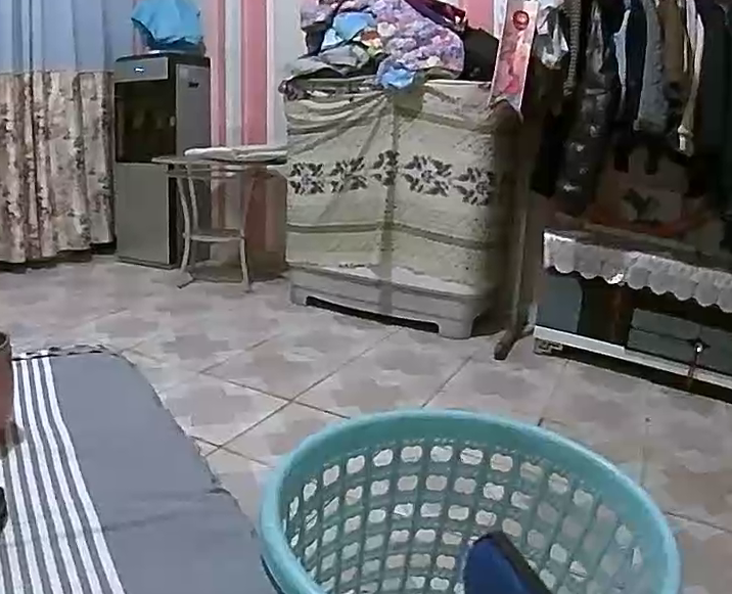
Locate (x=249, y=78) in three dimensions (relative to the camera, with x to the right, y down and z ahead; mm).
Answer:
(-502, -1034, 2809)

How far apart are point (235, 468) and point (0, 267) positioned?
210.5 centimetres

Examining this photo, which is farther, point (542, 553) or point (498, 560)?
point (542, 553)

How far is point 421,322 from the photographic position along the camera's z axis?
228.6 centimetres

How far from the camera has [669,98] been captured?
1613 mm

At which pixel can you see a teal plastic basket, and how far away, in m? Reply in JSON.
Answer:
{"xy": [468, 501], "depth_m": 0.459}

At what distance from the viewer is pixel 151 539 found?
0.31 metres

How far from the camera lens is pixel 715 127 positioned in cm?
159.9

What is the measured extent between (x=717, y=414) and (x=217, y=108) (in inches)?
98.44

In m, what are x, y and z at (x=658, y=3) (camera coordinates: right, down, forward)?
(0.959, -0.896, 1.652)

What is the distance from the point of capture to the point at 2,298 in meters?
2.25

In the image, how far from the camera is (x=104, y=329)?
1980 mm

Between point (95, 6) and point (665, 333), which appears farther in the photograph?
point (95, 6)

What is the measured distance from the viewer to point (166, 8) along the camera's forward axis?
2.67 meters

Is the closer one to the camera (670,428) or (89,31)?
(670,428)

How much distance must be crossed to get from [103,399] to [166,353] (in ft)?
4.65

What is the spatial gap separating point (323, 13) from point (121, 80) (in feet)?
3.79

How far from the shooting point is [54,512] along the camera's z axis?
0.32 meters
